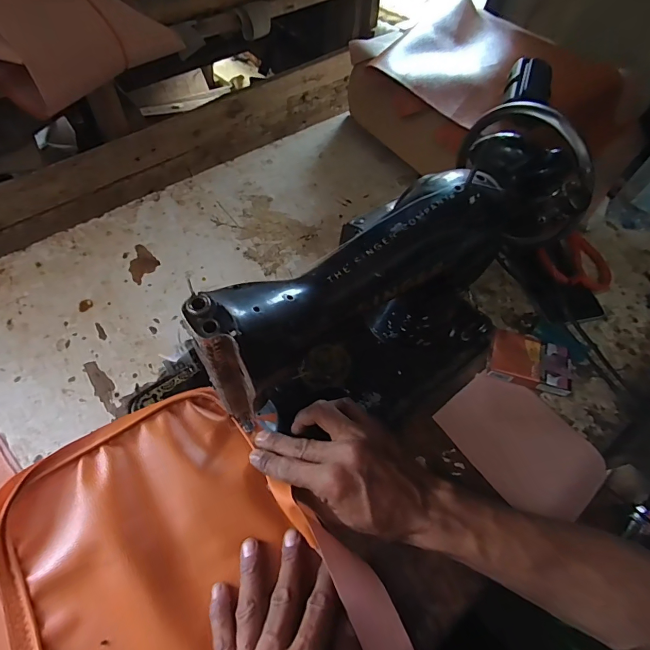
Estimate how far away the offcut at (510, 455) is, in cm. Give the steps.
Edges: (463, 387), (584, 509)
True size: about 17.6 cm
Size in pixels = sqrt((584 - 463)^2 + (509 - 387)^2) = 172 px
Focal length: about 400 px
Depth = focal length * true size / size in pixels = 400 * 17.6 / 172 = 40.9 cm
